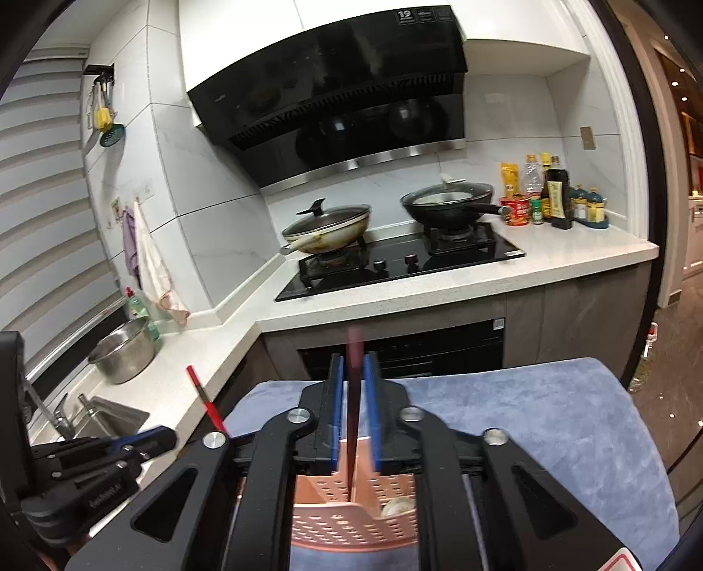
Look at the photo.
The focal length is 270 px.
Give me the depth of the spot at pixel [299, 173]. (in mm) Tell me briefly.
Relative to the camera, the spot at pixel [299, 173] sits at a depth of 1031 millimeters.
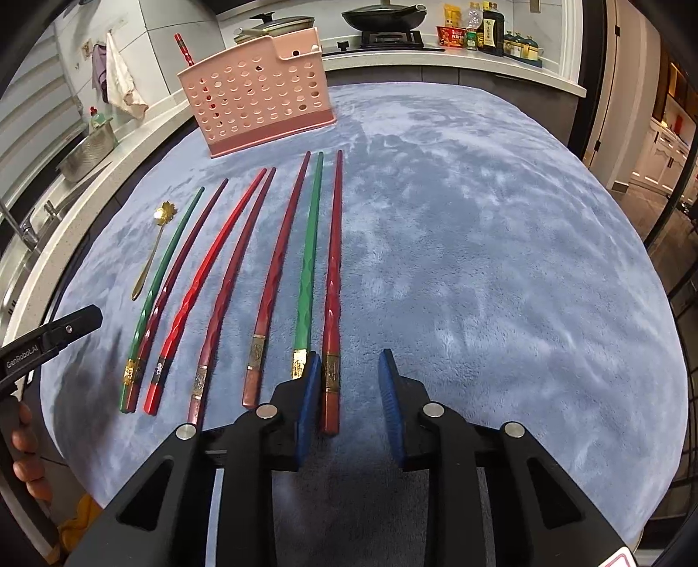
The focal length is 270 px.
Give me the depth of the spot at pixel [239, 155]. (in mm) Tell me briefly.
Relative to the camera, the spot at pixel [239, 155] sits at a depth of 296 millimeters.
